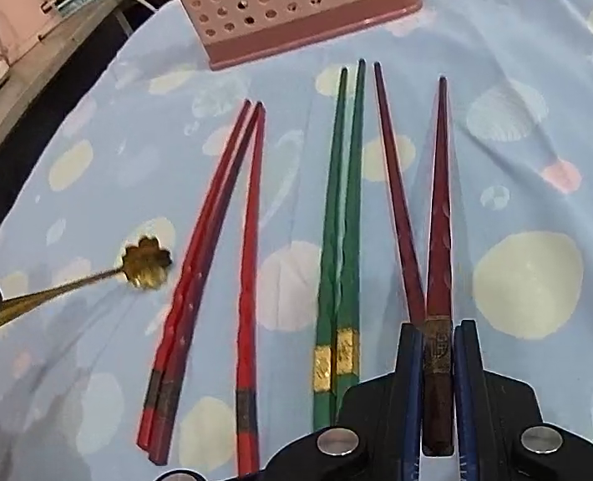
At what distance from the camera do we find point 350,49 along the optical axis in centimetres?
34.8

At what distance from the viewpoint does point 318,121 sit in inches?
12.08

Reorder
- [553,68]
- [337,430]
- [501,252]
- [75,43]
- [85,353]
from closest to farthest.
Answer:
[337,430]
[501,252]
[553,68]
[85,353]
[75,43]

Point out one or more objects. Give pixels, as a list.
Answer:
- dark red chopstick [438,220]

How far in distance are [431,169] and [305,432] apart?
136mm

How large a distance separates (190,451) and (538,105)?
9.20 inches

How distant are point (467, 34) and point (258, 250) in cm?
19.0

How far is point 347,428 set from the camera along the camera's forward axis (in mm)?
88

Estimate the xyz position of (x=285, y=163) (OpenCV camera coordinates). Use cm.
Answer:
(-0.7, -4.4, 29.6)

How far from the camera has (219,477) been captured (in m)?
0.194

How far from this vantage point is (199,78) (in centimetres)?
41.7

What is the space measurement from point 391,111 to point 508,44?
0.086 meters

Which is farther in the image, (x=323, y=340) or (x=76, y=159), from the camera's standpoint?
(x=76, y=159)

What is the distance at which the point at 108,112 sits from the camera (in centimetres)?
45.7

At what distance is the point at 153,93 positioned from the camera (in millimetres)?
437

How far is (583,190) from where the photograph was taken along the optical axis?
19.5 centimetres

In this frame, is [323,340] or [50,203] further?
[50,203]

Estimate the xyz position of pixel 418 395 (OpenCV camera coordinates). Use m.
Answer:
(0.022, 0.030, 0.094)
